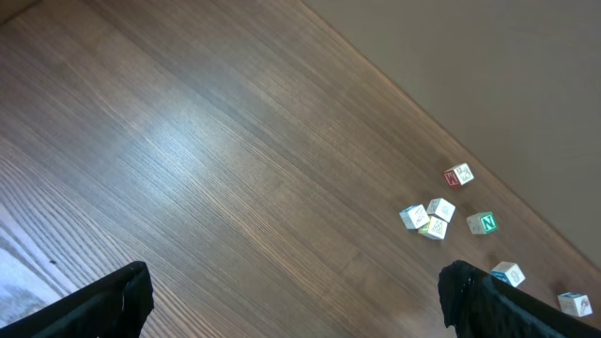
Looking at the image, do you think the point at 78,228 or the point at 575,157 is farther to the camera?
the point at 575,157

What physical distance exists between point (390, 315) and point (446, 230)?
0.578 feet

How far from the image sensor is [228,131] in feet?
1.600

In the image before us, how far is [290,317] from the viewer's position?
44.4 cm

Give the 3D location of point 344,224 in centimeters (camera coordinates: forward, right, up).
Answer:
(49.2, 6.9, -8.9)

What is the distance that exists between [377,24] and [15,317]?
666 millimetres

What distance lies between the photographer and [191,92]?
0.490 meters

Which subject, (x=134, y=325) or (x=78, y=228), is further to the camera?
(x=78, y=228)

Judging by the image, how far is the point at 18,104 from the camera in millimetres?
433

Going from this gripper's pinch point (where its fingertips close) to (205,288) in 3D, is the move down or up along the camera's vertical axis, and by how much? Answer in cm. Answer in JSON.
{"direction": "down", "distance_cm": 13.5}

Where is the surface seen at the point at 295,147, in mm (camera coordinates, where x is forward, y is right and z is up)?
(504, -10, 36)

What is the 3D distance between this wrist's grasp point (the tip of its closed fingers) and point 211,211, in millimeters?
385

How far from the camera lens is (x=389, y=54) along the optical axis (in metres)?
0.544

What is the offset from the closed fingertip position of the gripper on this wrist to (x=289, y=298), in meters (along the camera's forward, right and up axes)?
(0.355, -0.016, -0.157)

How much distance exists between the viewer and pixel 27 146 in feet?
1.390

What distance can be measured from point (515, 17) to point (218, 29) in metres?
0.443

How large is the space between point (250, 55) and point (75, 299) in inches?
20.12

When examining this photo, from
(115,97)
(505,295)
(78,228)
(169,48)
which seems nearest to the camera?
(505,295)

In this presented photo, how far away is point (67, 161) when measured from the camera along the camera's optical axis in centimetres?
43.0

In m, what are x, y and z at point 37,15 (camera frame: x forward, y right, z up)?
(0.467, -0.408, 0.238)

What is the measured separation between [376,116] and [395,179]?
0.118 metres

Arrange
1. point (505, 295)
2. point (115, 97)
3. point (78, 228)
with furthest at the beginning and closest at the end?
point (115, 97)
point (78, 228)
point (505, 295)

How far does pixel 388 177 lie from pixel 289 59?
27.0cm

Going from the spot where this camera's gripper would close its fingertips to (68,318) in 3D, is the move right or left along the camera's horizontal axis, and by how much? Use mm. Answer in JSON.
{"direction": "left", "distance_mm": 47}

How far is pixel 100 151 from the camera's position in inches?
17.39

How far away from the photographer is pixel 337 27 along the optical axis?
1.875 ft

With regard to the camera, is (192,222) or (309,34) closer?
(192,222)
